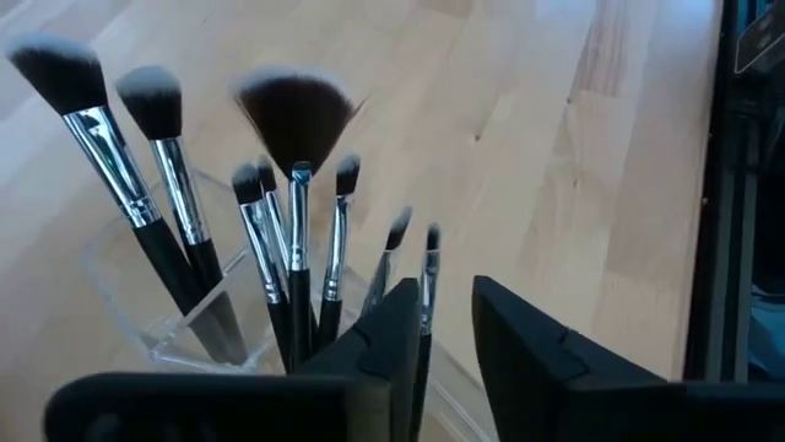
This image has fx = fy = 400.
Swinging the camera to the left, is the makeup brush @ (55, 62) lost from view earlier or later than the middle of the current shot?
Later
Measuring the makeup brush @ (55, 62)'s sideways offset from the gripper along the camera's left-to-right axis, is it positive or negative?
Negative
